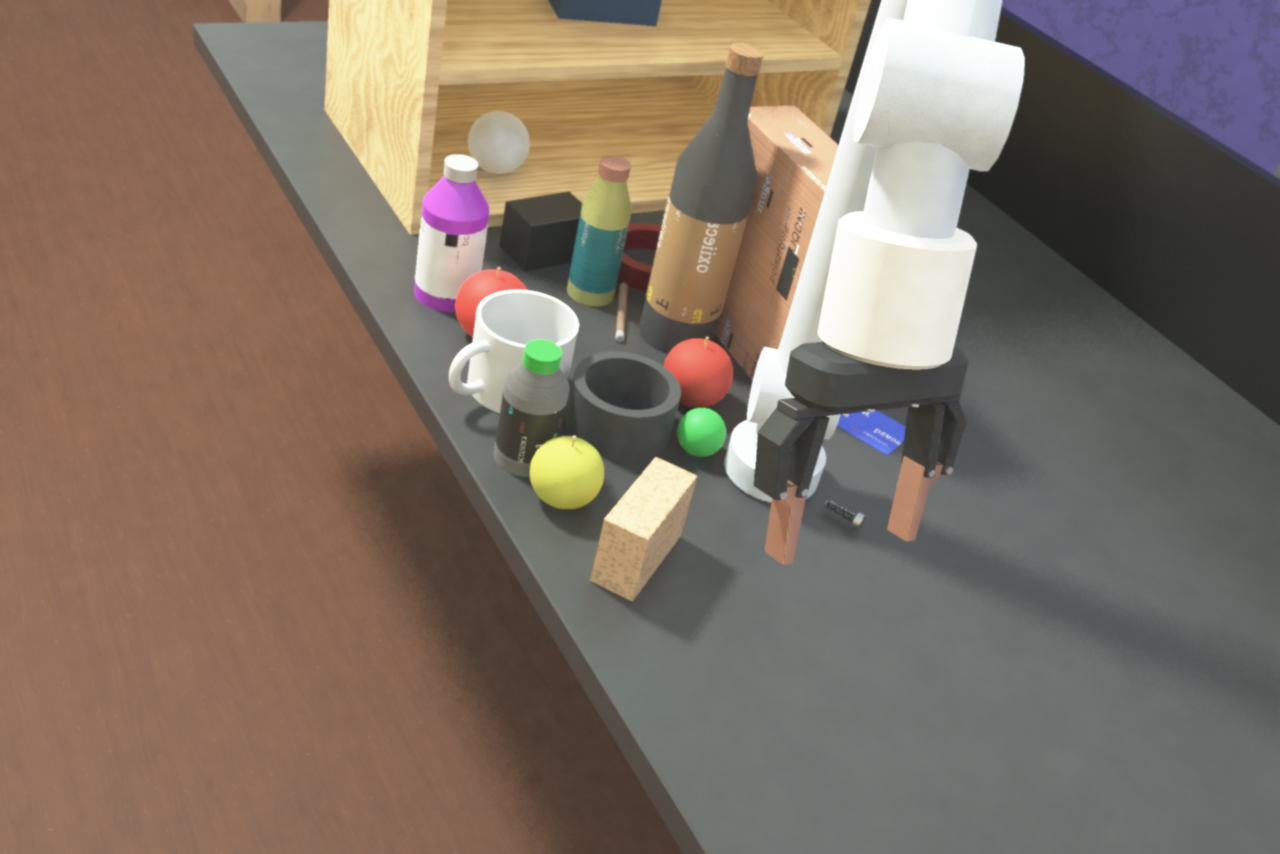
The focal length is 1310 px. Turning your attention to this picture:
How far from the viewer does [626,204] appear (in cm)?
127.0

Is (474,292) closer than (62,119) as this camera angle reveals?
Yes

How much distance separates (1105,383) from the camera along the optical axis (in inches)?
55.01

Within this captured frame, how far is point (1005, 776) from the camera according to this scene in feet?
3.08

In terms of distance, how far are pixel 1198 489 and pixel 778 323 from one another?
0.45 m

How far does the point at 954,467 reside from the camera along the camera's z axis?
4.020 ft

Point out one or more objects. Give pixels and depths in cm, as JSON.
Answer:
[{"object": "bottle", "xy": [601, 234], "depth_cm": 127.5}, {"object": "ball", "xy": [498, 142], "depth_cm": 142.9}]

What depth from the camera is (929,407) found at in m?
0.76

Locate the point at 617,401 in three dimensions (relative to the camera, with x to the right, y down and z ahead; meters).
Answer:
(-0.021, -0.024, 1.207)

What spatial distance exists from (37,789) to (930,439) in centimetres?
131.1

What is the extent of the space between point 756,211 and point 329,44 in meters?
0.59

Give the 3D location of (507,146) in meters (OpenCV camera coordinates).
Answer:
(-0.145, -0.307, 1.432)

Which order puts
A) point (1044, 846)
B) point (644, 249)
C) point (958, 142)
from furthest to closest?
point (644, 249), point (1044, 846), point (958, 142)

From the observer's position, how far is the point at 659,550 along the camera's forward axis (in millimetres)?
1020

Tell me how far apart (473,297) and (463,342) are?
0.05 m

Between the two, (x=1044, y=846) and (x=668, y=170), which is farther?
(x=668, y=170)

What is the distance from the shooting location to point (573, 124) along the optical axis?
161.4cm

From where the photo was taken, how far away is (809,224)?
1.15 m
